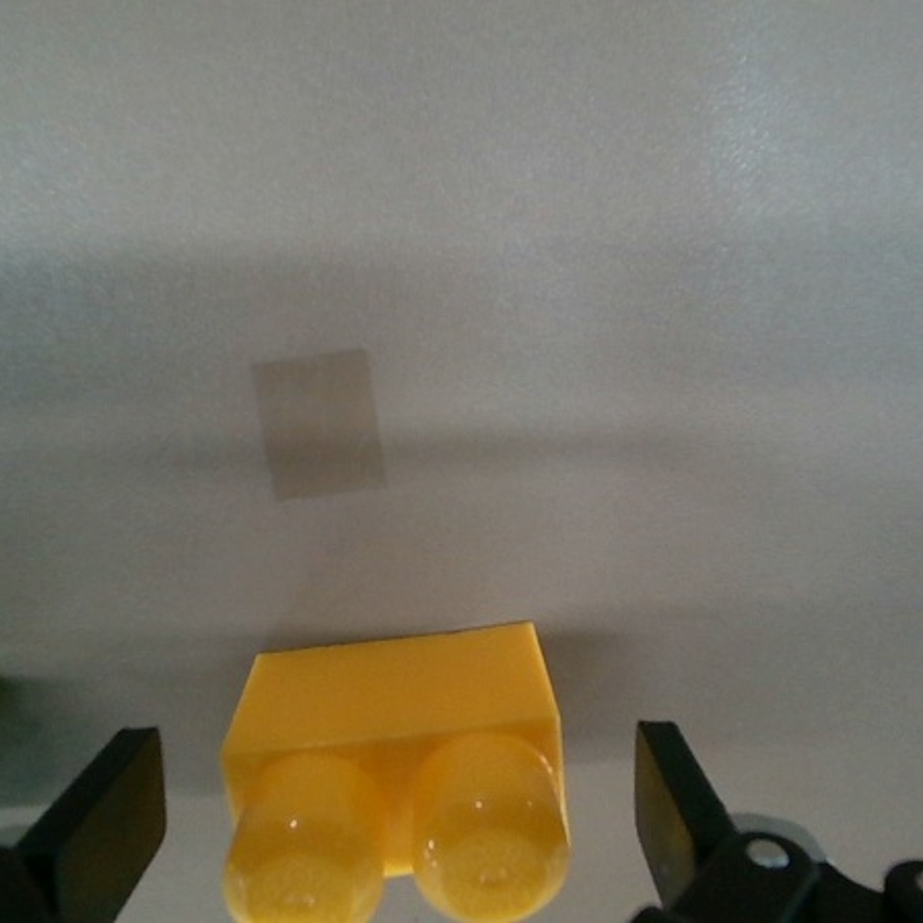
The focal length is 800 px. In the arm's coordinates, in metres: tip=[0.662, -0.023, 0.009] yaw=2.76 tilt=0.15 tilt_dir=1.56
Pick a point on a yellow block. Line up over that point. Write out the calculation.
Yellow block: at (398, 757)
Going straight down, the gripper lands at: (403, 739)
Offset right in the image ≈ -0.001 m
Offset up in the image ≈ 0.004 m
Image right, in the arm's axes = (cos(yaw), sin(yaw)) = (cos(2.76), sin(2.76)) = (-0.928, 0.372)
Image up, in the arm's axes = (-sin(yaw), cos(yaw)) = (-0.372, -0.928)
Move = offset right × image right + offset up × image up = -0.001 × (-0.928, 0.372) + 0.004 × (-0.372, -0.928) = (-0.001, -0.004) m
Target = tip + move = (0.662, -0.023) + (-0.001, -0.004) = (0.661, -0.027) m
Distance to move = √((-0.001)² + (-0.004)²) = 0.004 m
Lined up already (within 0.02 m)? 0.004 < 0.02, so yes
